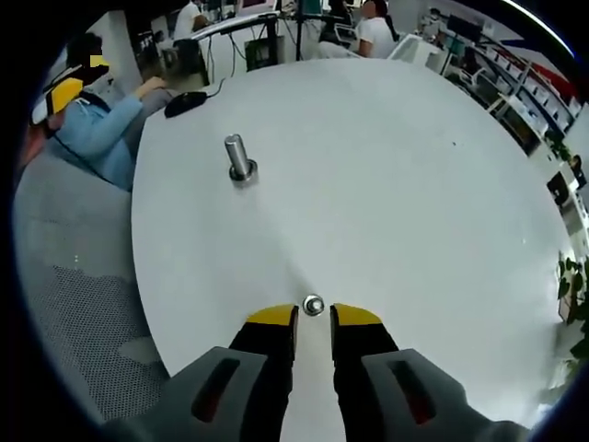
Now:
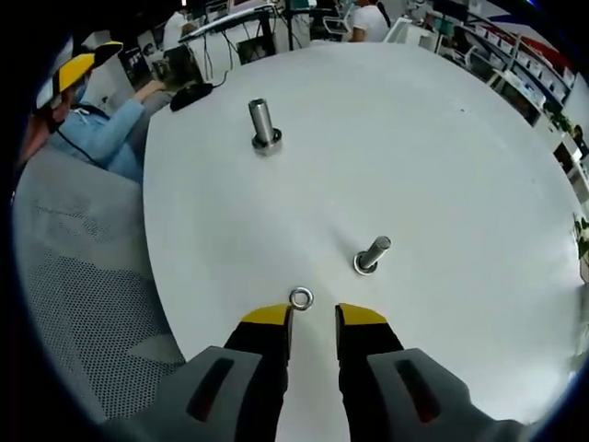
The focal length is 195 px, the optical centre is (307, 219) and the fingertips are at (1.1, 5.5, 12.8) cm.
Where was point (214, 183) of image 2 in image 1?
[193, 208]
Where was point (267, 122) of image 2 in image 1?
[243, 156]
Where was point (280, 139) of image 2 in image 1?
[256, 170]
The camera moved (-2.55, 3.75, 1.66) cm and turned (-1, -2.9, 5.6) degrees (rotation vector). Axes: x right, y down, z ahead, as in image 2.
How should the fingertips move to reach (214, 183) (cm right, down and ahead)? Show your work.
In image 1: (193, 208)
Lens distortion: too large to triangulate
Depth by eye ~ 20.7 cm
Right of the camera ~ -10.8 cm
Down from the camera ~ -4.2 cm
Offset = (right, down, depth) - fingertips = (-10.8, -4.2, 20.7) - (1.1, 5.5, 12.8) = (-11.9, -9.7, 7.9) cm
Between the fingers? no
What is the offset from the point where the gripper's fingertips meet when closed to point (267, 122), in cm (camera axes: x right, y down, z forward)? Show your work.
In image 1: (243, 156)
Lens distortion: too large to triangulate
Depth by eye ~ 18.5 cm
Right of the camera ~ -4.2 cm
Down from the camera ~ -10.4 cm
Offset = (right, down, depth) - fingertips = (-4.2, -10.4, 18.5) - (1.1, 5.5, 12.8) = (-5.3, -15.9, 5.7) cm
Between the fingers? no
